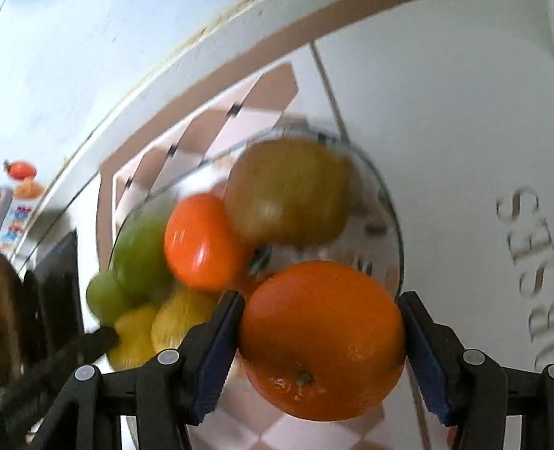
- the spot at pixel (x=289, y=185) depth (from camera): 0.135 meters
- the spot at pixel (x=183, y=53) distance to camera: 0.247 meters
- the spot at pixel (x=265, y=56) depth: 0.246 meters
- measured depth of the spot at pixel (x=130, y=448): 0.291 meters
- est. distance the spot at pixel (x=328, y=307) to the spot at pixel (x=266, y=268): 0.117 meters
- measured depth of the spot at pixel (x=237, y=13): 0.218 meters
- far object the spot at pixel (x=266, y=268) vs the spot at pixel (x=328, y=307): the spot at pixel (x=266, y=268)
